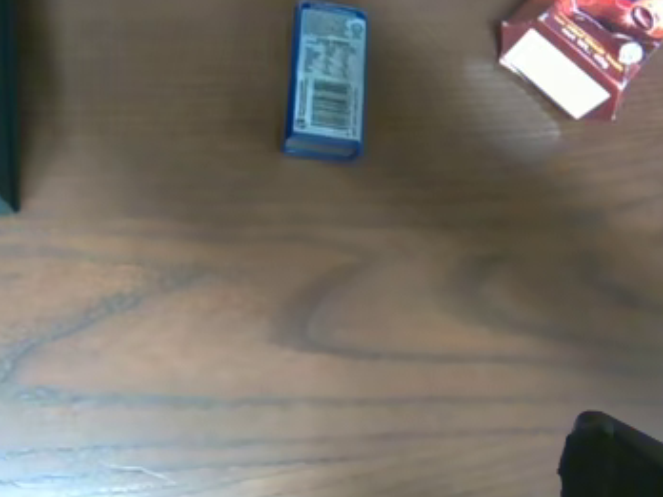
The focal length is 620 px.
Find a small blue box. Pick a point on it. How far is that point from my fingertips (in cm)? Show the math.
Where the fingertips would meet: pixel (257, 464), depth ~ 9.5 cm
Small blue box: pixel (326, 113), depth ~ 30.8 cm
Ahead = object depth - fingertip depth = 30.8 - 9.5 = 21.3 cm
Right of the fingertips ~ 3.4 cm
Down from the fingertips ~ -9.6 cm
Total distance = sqrt(ahead**2 + right**2 + down**2) = sqrt(21.3**2 + 3.4**2 + (-9.6)**2) = 23.6 cm
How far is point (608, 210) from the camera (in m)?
0.35
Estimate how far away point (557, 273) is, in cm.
33.7
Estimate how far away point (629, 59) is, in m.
0.32
